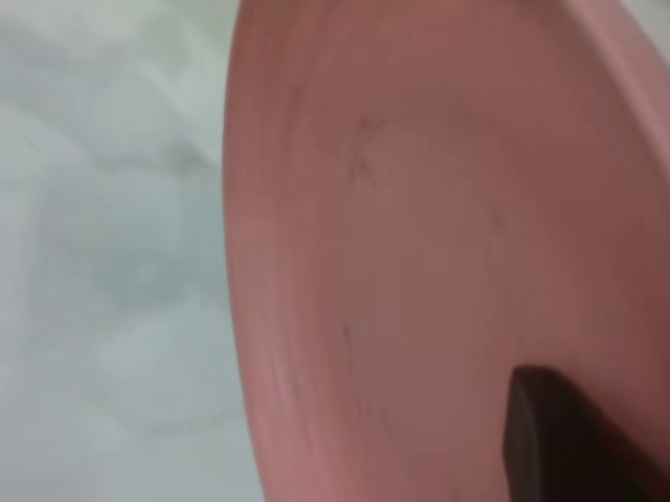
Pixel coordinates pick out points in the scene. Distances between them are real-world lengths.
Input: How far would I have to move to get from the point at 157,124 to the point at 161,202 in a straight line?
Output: About 7.3 cm.
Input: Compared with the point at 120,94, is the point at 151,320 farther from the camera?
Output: No.
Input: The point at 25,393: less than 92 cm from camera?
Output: Yes.
